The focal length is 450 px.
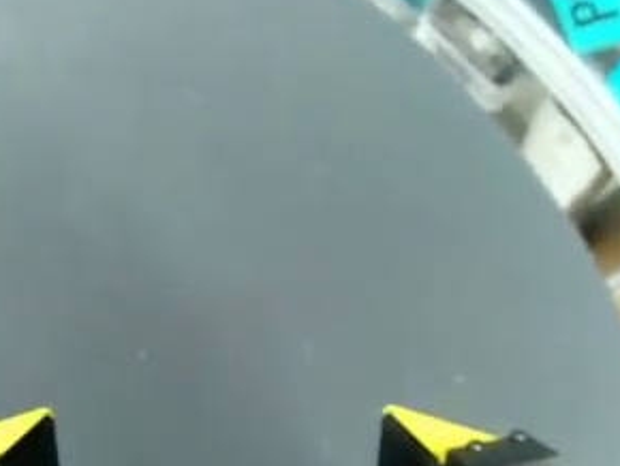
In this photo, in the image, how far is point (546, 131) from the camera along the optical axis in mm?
1117

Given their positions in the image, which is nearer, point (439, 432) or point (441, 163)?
point (439, 432)

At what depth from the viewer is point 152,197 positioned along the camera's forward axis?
0.307 metres

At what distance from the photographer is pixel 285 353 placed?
0.947 feet

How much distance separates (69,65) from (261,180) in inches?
7.92

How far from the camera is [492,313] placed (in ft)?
1.166

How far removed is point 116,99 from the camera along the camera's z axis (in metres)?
0.335

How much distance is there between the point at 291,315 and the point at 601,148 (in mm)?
723

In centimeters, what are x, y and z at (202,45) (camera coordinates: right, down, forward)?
(-9.4, -17.4, 38.8)

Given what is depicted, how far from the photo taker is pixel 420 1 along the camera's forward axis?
5.961ft

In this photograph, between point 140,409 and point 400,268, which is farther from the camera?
point 400,268

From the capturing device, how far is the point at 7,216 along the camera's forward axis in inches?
10.49

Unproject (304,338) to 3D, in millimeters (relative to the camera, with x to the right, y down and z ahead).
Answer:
(-2, 70, 297)

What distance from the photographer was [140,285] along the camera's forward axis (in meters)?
0.278

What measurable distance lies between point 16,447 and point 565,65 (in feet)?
2.886

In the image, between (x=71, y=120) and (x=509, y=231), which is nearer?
(x=71, y=120)

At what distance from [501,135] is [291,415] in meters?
0.365

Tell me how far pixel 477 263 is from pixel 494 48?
3.594 feet

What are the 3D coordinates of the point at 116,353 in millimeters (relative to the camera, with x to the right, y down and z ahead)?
(-117, 75, 254)

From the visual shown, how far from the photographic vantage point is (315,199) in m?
0.347

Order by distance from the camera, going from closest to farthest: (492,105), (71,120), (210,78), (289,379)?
1. (289,379)
2. (71,120)
3. (210,78)
4. (492,105)

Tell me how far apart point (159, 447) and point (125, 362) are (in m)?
0.057

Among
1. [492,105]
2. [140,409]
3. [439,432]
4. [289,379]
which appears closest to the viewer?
[439,432]
